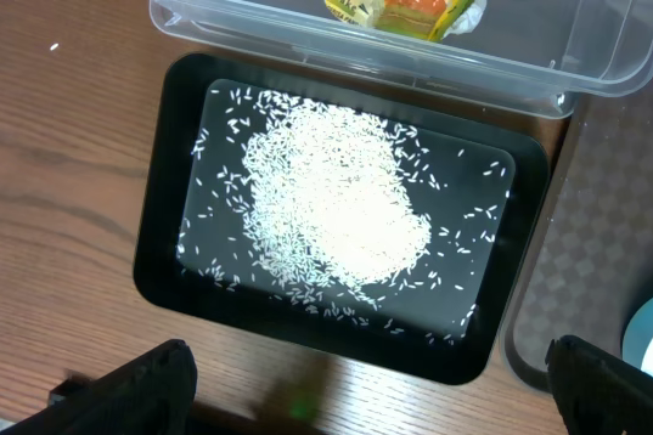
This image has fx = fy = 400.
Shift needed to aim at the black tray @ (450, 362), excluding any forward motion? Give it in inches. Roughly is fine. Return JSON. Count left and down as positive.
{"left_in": -3, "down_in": 7}

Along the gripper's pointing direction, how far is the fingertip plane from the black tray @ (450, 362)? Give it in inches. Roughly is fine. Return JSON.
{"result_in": 6}

